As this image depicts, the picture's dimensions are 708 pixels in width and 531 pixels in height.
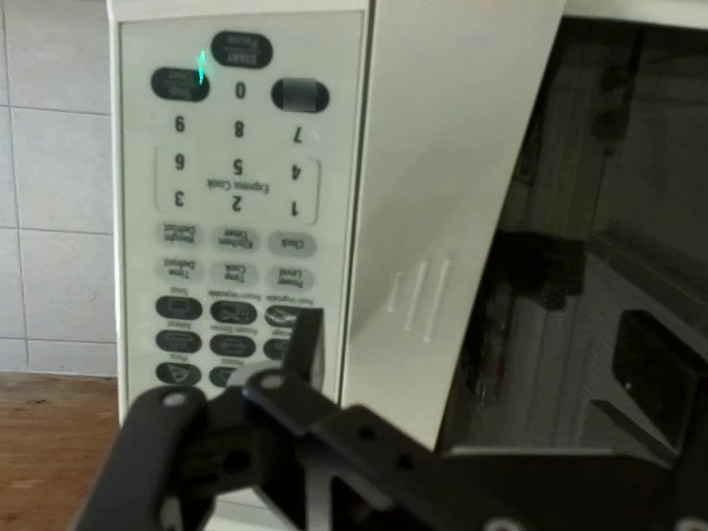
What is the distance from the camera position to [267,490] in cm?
11.3

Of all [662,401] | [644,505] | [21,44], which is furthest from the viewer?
[21,44]

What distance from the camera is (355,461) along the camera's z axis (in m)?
0.084

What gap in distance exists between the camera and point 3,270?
1.687ft

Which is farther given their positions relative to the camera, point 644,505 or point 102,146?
point 102,146

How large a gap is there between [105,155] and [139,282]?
36.5 cm

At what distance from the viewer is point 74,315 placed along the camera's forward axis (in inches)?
20.67

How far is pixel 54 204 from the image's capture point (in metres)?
0.502

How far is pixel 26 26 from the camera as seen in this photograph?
466 millimetres

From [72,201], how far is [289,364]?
0.456 m

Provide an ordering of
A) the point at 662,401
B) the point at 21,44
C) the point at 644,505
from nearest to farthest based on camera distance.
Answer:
the point at 644,505 → the point at 662,401 → the point at 21,44

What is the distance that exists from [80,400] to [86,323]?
0.256 ft

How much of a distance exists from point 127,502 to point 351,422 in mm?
36

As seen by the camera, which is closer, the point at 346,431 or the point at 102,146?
the point at 346,431

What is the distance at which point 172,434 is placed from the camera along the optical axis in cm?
9.7

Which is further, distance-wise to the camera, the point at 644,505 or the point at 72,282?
the point at 72,282

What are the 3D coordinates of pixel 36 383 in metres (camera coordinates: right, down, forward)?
(-0.295, 0.110, 0.510)

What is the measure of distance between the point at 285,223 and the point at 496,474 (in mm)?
103

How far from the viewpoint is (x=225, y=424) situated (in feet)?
0.365

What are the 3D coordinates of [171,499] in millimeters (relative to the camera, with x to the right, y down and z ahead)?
(-28, 35, 82)

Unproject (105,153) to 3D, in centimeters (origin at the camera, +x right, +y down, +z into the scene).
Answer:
(-22.3, -10.0, 49.2)

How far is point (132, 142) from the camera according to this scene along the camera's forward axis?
0.555 ft

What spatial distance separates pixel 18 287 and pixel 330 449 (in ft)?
1.745
